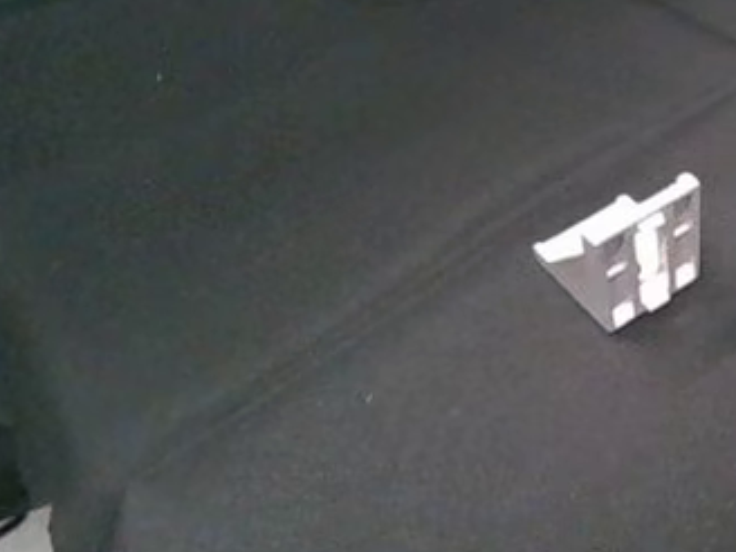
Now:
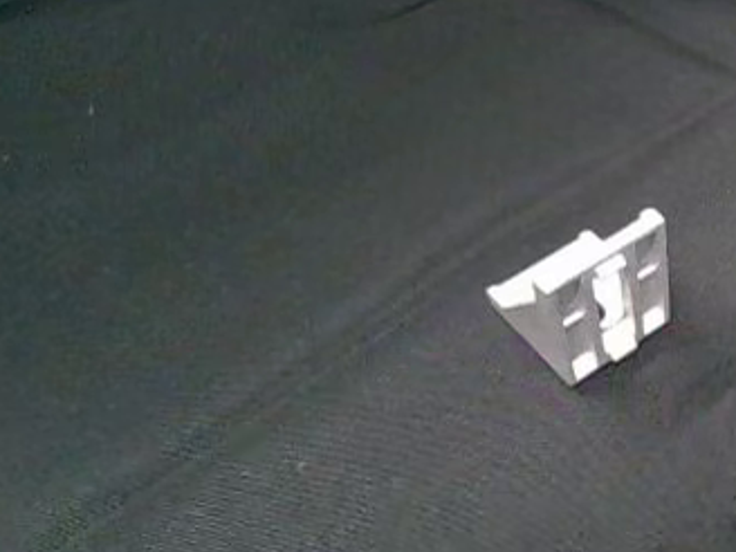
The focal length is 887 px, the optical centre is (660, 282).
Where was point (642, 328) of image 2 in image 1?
[675, 282]
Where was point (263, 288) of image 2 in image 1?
[327, 241]
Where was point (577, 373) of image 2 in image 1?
[616, 321]
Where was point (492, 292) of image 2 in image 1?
[538, 248]
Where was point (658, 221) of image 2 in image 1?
[694, 184]
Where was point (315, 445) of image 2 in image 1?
[380, 380]
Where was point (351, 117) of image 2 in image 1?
[402, 88]
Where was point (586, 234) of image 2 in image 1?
[623, 197]
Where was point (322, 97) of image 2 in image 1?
[374, 69]
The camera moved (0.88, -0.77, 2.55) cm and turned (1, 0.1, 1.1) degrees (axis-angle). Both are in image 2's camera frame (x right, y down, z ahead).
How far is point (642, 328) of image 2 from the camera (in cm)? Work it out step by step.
In image 1: (675, 282)
Lens distortion: small
Corrected for the turn = (675, 282) rotated by (-1, -0.1, -1.1) degrees = (674, 297)
Shift in x = 674 − 642 = 32 px
Pixels from centre = 674 − 660 = 14 px
Depth = (focal length × move right − pixels from centre × move ahead) ÷ shift = (887 × 0.88 − 14 × 2.55) ÷ 32 = (780.56 − 35.7) ÷ 32 = 744.86 ÷ 32 = 23.3 cm
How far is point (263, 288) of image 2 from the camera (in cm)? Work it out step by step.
In image 1: (327, 241)
Lens distortion: small
Corrected for the turn = (327, 241) rotated by (-1, -0.1, -1.1) degrees = (325, 263)
Shift in x = 325 − 263 = 62 px
Pixels from centre = 325 − 660 = -335 px
Depth = (focal length × move right − pixels from centre × move ahead) ÷ shift = (887 × 0.88 − (-335) × 2.55) ÷ 62 = (780.56 − (-854.25)) ÷ 62 = 1634.81 ÷ 62 = 26.4 cm
